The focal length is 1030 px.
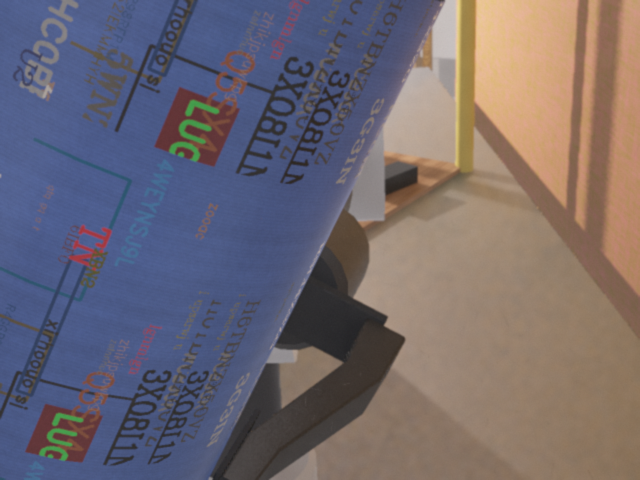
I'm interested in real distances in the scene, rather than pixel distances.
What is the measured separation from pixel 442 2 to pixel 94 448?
0.094m

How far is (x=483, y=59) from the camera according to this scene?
1404 millimetres

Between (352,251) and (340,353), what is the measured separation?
0.131 ft

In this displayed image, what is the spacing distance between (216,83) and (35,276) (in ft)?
0.132

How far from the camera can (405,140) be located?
1245 mm

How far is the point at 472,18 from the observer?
1.065 meters

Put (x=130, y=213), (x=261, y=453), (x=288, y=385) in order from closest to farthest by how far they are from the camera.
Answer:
(x=130, y=213) → (x=261, y=453) → (x=288, y=385)

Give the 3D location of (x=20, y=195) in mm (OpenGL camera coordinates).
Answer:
(-44, 7, -152)

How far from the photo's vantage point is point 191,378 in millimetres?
174

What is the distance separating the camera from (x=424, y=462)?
2.122 feet

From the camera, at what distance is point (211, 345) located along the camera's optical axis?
6.79 inches

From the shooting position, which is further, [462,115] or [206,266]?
[462,115]

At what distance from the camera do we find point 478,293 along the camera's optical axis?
0.860m

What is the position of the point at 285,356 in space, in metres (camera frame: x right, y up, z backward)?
(-0.018, -0.061, -0.543)

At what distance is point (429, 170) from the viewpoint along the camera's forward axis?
1125 mm

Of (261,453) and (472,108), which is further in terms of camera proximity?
(472,108)

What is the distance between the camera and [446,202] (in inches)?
41.44

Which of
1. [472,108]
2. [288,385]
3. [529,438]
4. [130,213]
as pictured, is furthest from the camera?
[472,108]

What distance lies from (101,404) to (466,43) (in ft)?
3.133

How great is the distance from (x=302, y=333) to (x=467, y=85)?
792 millimetres

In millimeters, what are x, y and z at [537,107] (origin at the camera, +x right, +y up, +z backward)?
(244, 149, -1163)

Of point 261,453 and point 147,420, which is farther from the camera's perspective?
point 261,453

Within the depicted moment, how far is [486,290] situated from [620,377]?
163mm
